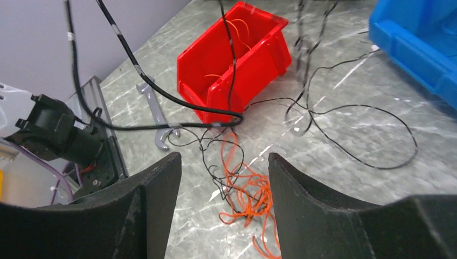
Operator: Suppose another picture is butted against this photo's right edge. Is the wrench at (145, 89) nearer that shared border than the opposite edge? Return JSON.
Robot: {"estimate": "no"}
Operator: To get rid of the part of the smooth blue plastic bin at (413, 24) with a single half-width crop, which side should I cut away, right or left? Return JSON.
Robot: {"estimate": "right"}
Operator: Swinging the camera to the left, is the smooth blue plastic bin at (413, 24) lost from view later or earlier than the middle of the current shot? Return JSON.
Robot: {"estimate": "earlier"}
